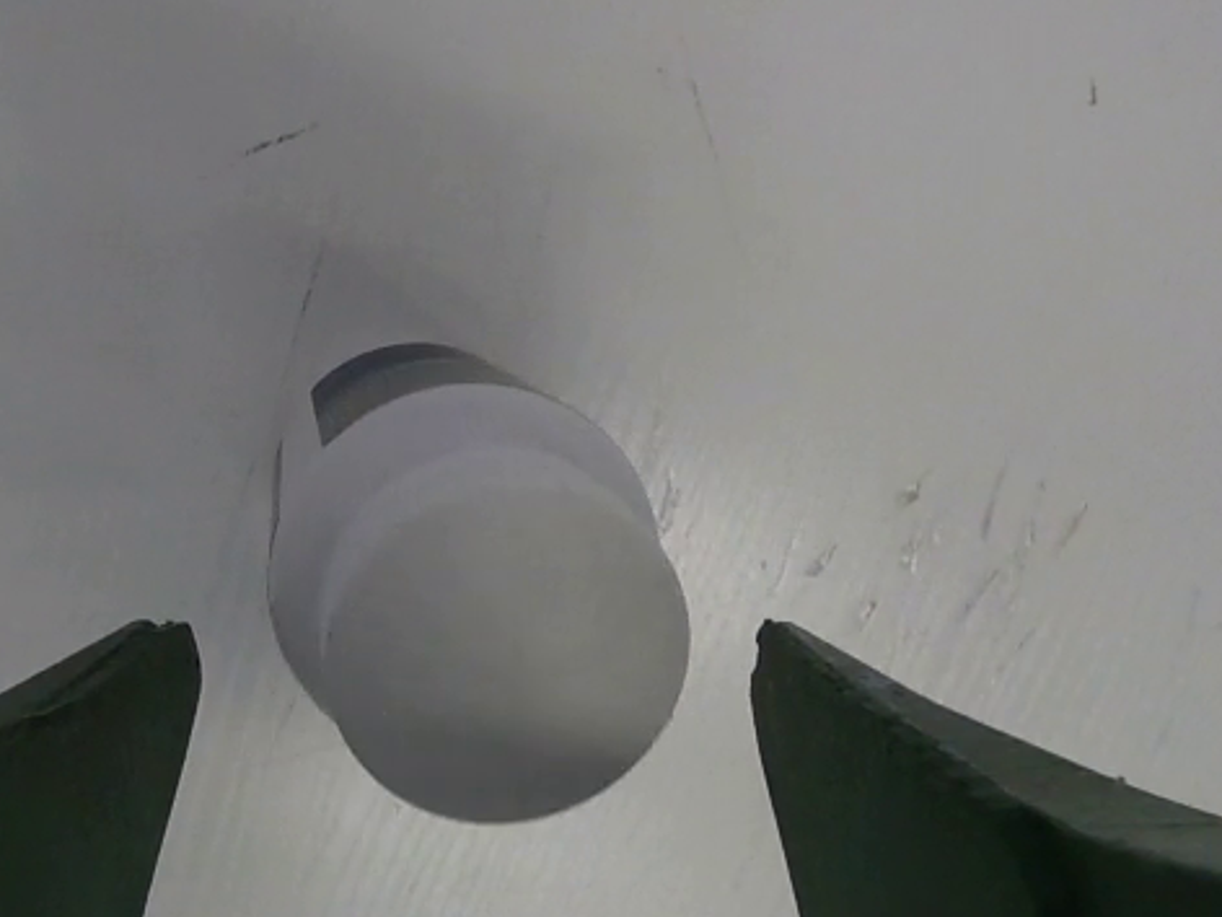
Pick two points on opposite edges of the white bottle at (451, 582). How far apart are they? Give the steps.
Actual span ≈ 4.6 cm
Opposite edges: (363, 764), (544, 394)
Apparent span = √((544 − 363)² + (764 − 394)²) = 412 px
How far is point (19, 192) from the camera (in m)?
0.163
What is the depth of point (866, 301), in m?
0.192
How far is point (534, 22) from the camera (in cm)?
16.9
